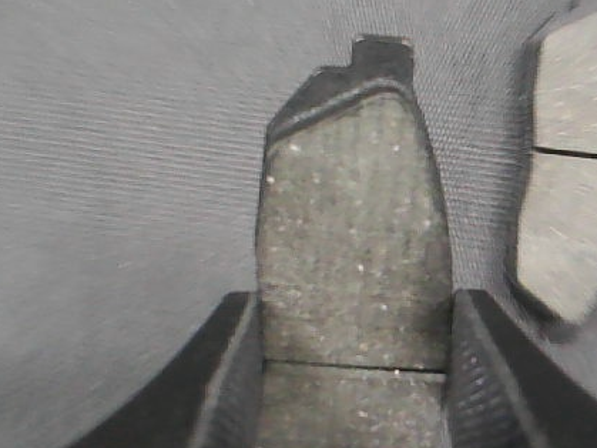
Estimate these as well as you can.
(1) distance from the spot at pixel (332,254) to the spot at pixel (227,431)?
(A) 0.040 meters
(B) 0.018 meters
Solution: (A)
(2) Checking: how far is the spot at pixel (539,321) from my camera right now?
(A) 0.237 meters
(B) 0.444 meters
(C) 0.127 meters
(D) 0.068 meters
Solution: (A)
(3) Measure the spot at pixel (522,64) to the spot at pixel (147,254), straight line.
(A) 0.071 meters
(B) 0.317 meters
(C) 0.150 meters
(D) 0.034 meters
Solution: (C)
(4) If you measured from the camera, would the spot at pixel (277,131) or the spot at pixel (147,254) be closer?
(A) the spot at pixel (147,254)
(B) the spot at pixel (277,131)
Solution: (B)
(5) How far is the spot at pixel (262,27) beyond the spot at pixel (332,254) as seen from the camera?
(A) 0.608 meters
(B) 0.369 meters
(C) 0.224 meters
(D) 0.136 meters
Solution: (D)
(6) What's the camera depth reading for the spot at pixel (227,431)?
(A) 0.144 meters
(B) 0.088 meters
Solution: (B)
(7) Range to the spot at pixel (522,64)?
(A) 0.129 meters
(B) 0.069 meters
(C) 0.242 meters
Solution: (C)
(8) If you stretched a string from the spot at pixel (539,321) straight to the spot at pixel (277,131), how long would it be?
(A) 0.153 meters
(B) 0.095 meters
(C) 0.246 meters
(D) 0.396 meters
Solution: (A)
